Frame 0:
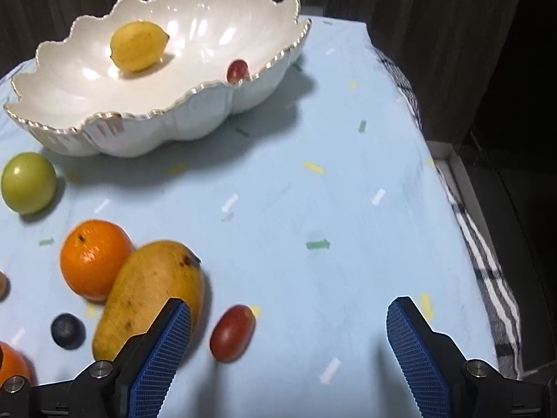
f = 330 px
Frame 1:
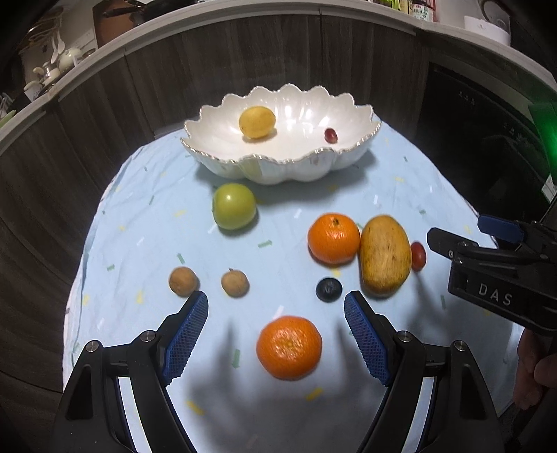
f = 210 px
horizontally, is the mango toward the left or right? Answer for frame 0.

Left

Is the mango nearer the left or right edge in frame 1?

Right

